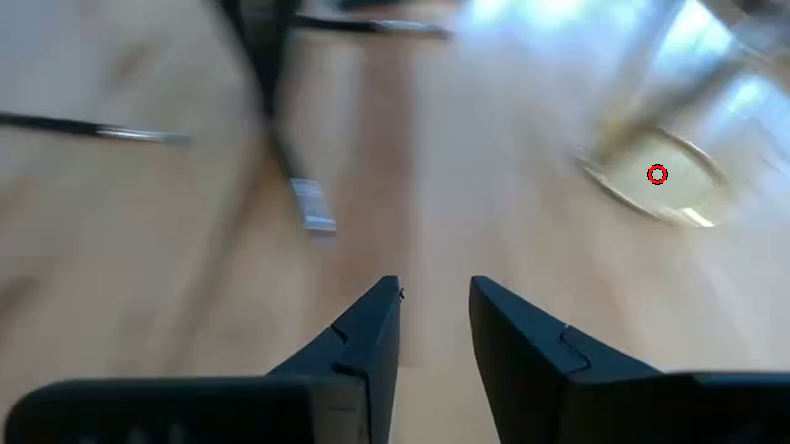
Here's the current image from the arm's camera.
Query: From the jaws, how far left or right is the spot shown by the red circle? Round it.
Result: Right 11 centimeters.
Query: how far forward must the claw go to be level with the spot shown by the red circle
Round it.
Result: About 10 centimeters.
